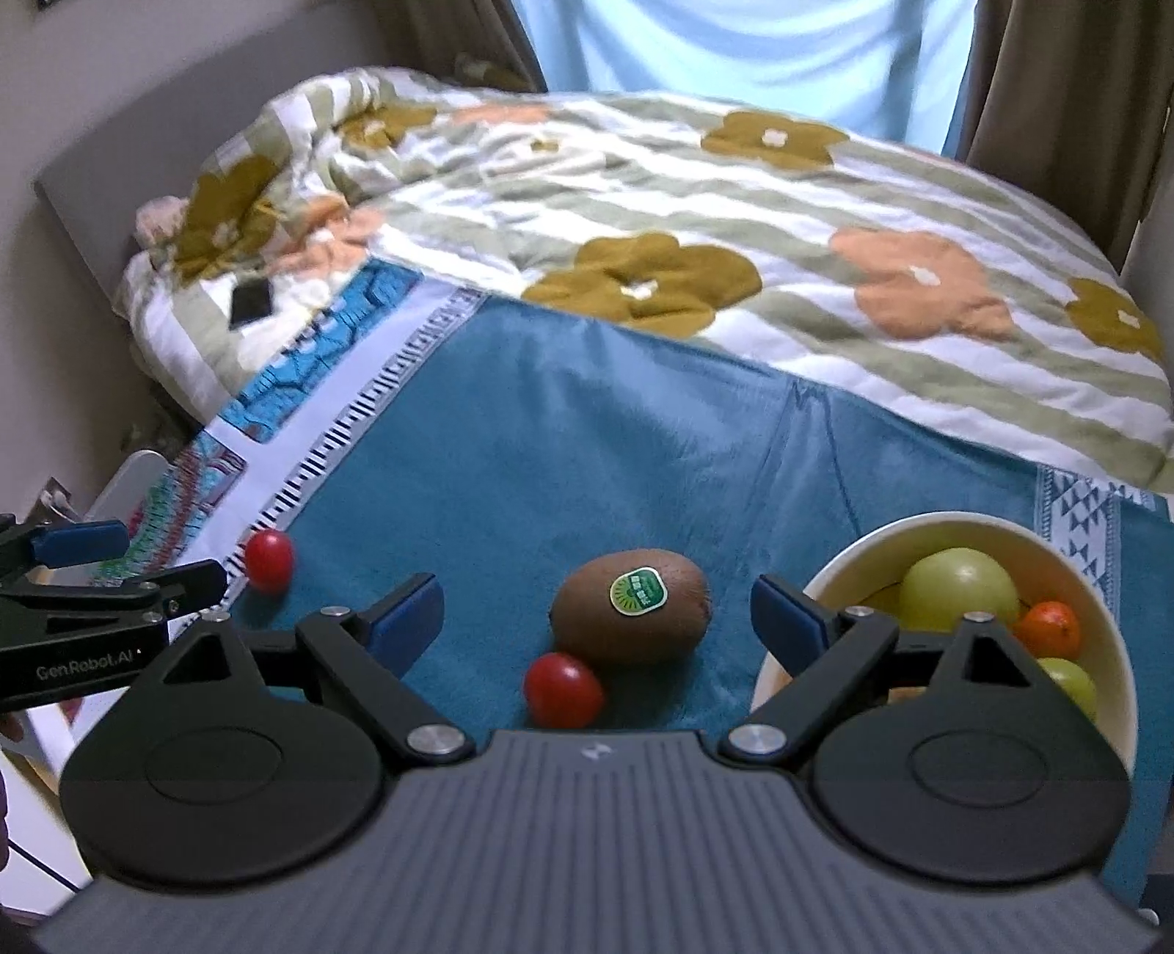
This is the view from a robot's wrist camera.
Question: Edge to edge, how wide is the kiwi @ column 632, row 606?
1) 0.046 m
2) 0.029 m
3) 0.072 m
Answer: 1

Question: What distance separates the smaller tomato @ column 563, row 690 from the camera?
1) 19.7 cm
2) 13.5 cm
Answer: 1

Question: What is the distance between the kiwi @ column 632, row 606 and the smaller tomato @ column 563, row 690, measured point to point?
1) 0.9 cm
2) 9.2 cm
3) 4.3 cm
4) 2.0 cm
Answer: 3

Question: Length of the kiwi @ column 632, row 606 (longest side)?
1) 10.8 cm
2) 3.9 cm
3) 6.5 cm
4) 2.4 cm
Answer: 3

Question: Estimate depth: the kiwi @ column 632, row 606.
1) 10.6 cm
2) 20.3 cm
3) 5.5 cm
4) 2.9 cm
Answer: 2

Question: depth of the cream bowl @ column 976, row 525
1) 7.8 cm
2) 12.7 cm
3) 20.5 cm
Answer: 3

